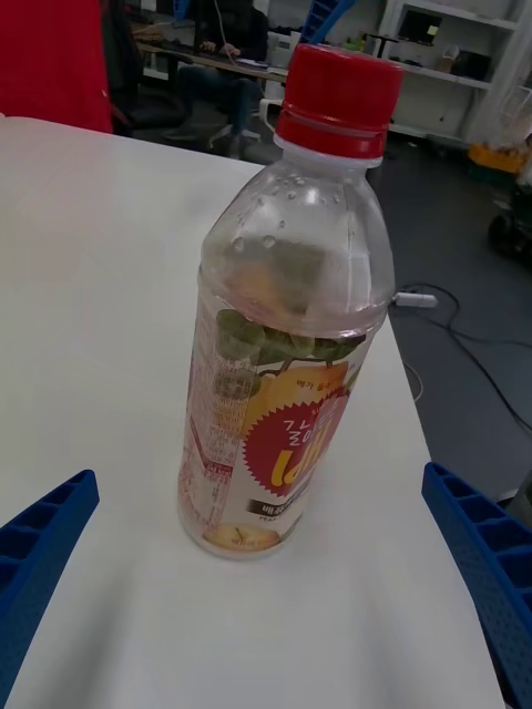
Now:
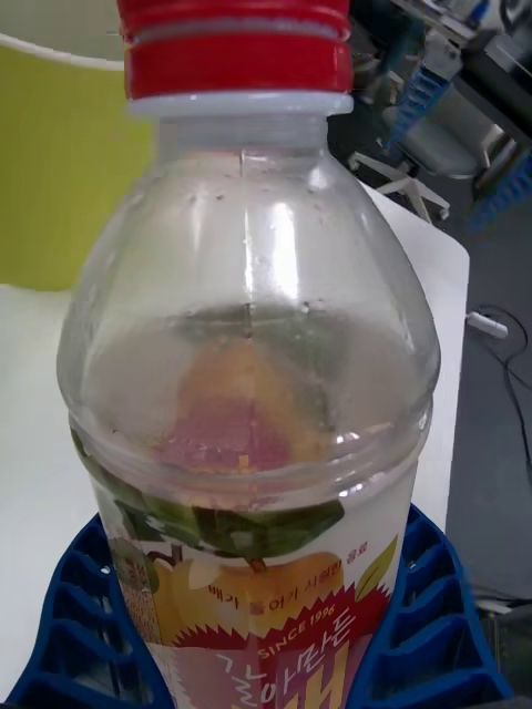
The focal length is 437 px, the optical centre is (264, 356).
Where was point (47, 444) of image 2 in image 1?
out of view
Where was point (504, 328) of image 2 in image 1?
[432, 297]
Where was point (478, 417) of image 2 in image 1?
[442, 381]
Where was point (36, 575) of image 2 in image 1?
out of view
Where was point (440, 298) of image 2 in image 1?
hidden
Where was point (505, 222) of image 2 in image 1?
[395, 214]
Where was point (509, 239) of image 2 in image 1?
[404, 227]
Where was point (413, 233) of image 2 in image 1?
hidden
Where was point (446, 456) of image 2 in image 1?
[384, 331]
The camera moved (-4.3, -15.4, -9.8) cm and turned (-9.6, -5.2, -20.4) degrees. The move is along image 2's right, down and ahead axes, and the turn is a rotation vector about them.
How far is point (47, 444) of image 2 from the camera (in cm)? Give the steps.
Match in image 1: out of view, so can't triangulate
Depth by eye ≈ 33.9 cm
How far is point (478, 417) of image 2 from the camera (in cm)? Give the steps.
Match in image 1: (442, 381)
Lens distortion: small
With the camera's turn undone = (442, 381) rotated by (9.6, 5.2, 20.4) degrees = (480, 379)
Disparity in y = 379 − 417 = -38 px
Pixels from centre = 379 − 356 = 23 px
Depth = (focal length × move down − pixels from centre × move ahead) ÷ disparity = (437 × (-15.4) − 23 × (-9.8)) ÷ (-38) = (-6729.8 − (-225.4)) ÷ (-38) = -6504.4 ÷ (-38) = 171.2 cm
